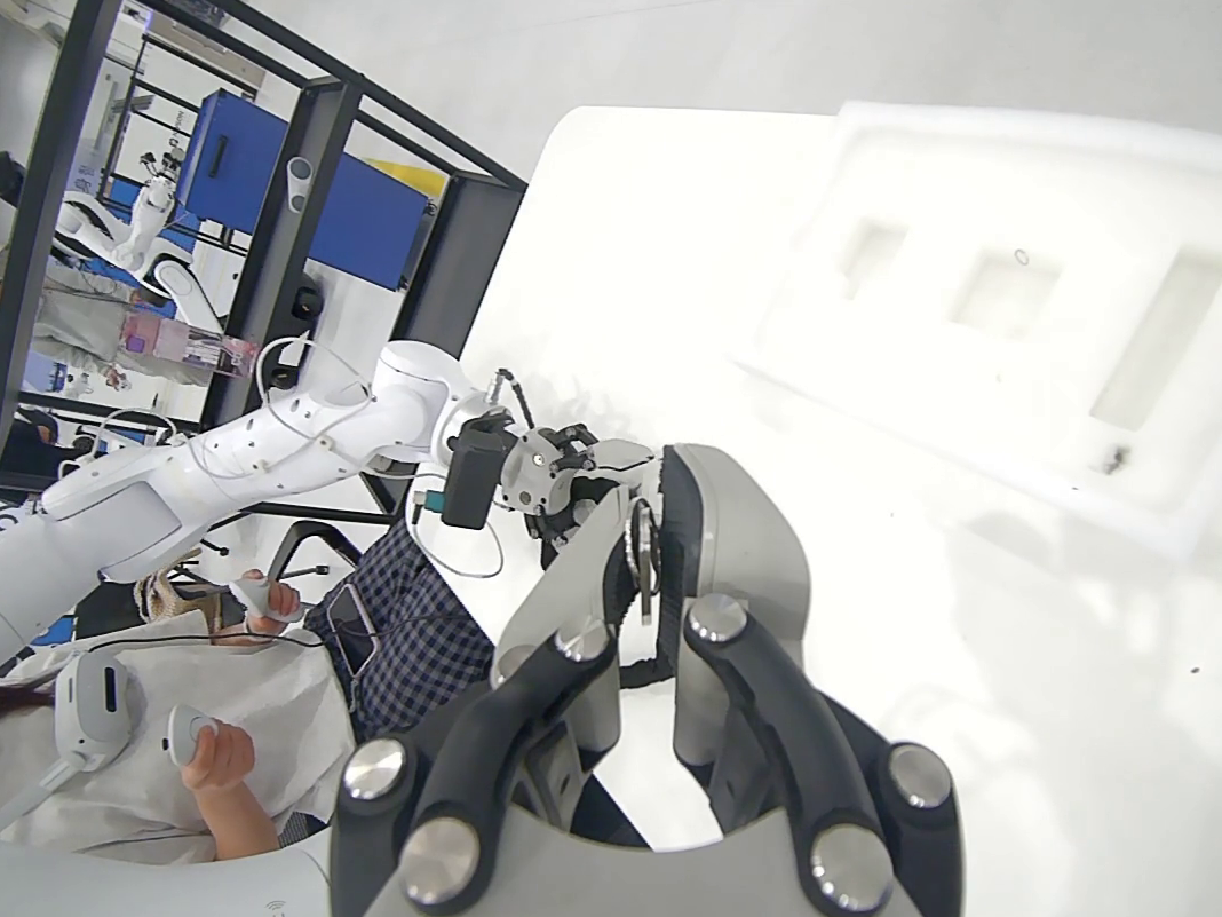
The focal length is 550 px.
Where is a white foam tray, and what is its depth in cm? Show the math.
Pixel: (1088, 313)
Opposite edges: (973, 466), (1123, 122)
Span in the image = sqrt((1123 - 973)**2 + (466 - 122)**2) = 375 px
Actual span ~ 20.4 cm
Depth = focal length * actual span / span in the image = 550 * 20.4 / 375 = 29.9 cm
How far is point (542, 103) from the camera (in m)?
1.742
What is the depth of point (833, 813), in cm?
6.1
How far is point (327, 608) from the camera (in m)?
0.938
